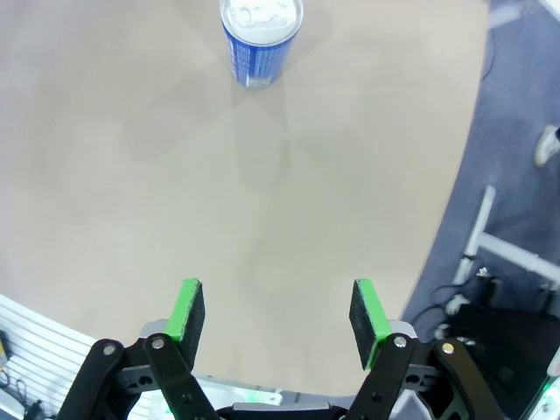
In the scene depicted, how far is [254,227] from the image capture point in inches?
13.31

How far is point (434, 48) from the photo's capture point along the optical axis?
0.322 meters

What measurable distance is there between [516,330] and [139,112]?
1.538m

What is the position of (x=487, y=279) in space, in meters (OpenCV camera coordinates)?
(1.052, 0.320, 1.344)

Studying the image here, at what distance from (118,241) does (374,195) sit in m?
0.294

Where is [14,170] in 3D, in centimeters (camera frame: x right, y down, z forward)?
(-32.7, -5.7, 28.5)

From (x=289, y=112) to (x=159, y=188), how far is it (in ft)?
0.518

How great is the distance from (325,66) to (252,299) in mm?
274

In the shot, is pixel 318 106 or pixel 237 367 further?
pixel 237 367

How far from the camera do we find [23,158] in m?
0.284

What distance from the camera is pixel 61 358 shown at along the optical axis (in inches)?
18.60

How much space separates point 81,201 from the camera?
0.306 m

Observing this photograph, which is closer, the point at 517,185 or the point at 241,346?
the point at 241,346

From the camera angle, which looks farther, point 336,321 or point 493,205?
point 493,205

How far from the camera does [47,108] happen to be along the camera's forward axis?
0.915 ft

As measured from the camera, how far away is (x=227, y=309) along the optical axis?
13.90 inches

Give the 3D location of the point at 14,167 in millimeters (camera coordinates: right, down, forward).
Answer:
(-327, -60, 284)

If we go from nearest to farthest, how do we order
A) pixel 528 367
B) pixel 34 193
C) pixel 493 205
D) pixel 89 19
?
pixel 89 19 → pixel 34 193 → pixel 528 367 → pixel 493 205

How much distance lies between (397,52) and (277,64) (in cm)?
17.5

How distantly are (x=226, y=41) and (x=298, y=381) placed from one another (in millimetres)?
428

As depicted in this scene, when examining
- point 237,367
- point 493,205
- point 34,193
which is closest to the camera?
point 34,193

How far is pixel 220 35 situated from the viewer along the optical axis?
11.48 inches

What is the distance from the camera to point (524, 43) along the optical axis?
115.7cm
